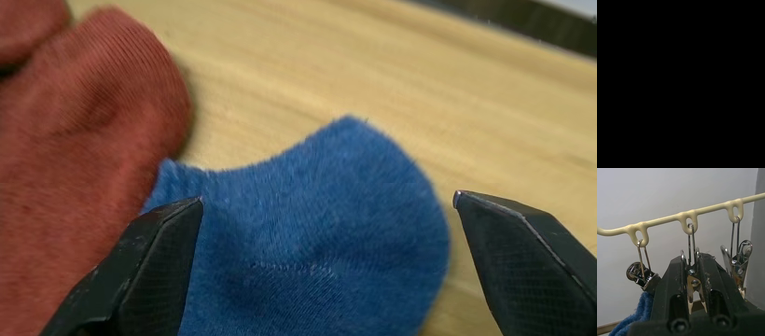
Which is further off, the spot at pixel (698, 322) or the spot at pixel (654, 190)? spot at pixel (654, 190)
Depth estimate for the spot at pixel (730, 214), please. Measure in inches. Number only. 6.3
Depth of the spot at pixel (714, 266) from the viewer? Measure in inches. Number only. 3.1
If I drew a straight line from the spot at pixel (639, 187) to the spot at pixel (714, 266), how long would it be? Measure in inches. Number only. 28.5
